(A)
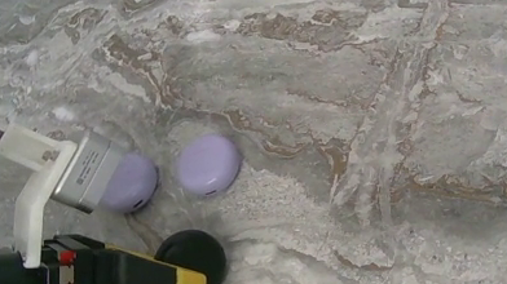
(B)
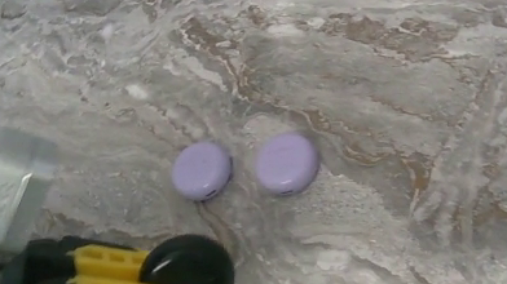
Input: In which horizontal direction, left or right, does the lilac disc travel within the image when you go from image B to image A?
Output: left
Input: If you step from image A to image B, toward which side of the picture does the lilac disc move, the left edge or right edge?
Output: right edge
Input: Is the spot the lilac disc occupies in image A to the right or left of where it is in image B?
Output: left
